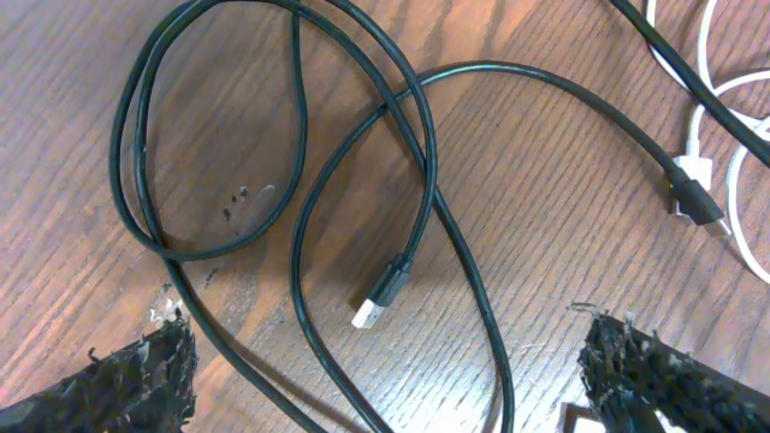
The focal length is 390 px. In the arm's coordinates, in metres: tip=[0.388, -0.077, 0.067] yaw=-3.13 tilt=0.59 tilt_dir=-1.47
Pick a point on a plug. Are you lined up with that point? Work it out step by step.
Plug: at (394, 278)
Spot straight below the gripper: (391, 322)
Error right in the image ~ 0.001 m
Error up in the image ~ 0.019 m
Image right, in the arm's axes = (cos(yaw), sin(yaw)) = (cos(-3.13), sin(-3.13)) = (-1.000, -0.012)
Image up, in the arm's axes = (-sin(yaw), cos(yaw)) = (0.012, -1.000)
Move = error right * image right + error up * image up = 0.001 * (-1.000, -0.012) + 0.019 * (0.012, -1.000) = (-0.001, -0.019) m
New position = tip + move = (0.388, -0.077) + (-0.001, -0.019) = (0.387, -0.096) m
Length of the move = sqrt((-0.001)**2 + (-0.019)**2) = 0.019 m
Lined up (within 0.02 m)? 0.019 < 0.02, so yes
